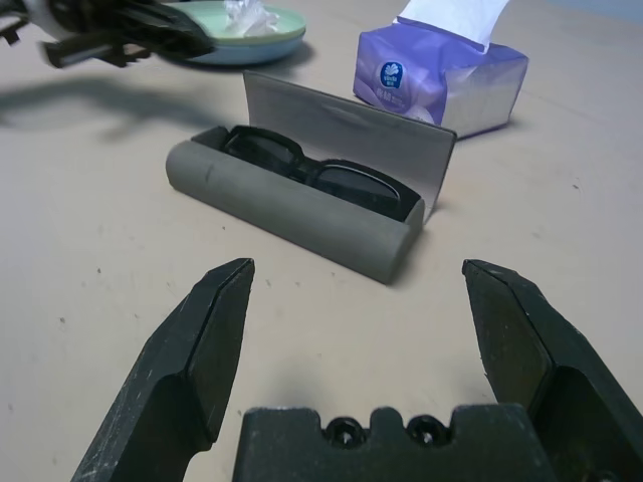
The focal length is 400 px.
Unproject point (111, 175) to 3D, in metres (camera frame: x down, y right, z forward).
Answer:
(-0.041, -0.131, 0.251)

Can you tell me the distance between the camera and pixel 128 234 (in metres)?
0.211

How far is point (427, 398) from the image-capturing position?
157 millimetres

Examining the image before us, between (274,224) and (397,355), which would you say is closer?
(397,355)

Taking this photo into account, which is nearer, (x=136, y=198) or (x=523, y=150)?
(x=136, y=198)

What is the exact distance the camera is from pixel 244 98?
36.2 centimetres

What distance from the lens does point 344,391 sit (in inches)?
6.13

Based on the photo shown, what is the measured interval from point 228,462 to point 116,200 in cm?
16.5

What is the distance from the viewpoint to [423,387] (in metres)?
0.160

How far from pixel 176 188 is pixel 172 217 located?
0.027 meters

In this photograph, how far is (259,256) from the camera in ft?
0.684

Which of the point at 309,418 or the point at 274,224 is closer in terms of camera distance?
the point at 309,418

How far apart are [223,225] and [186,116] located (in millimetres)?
145

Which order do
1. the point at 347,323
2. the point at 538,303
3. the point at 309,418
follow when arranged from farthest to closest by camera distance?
the point at 347,323, the point at 538,303, the point at 309,418

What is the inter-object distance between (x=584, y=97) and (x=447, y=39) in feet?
0.779

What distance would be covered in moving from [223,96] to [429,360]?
0.296 metres

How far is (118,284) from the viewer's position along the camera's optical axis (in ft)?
0.607

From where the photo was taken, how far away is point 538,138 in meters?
0.355

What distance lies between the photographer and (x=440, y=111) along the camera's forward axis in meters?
0.306

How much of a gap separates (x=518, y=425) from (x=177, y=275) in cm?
16.6

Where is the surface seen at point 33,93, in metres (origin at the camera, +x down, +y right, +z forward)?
(-0.121, -0.236, 0.327)

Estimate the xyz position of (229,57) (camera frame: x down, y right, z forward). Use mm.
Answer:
(-186, -90, 406)

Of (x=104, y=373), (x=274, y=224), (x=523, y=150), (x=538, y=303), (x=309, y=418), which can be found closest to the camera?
(x=309, y=418)
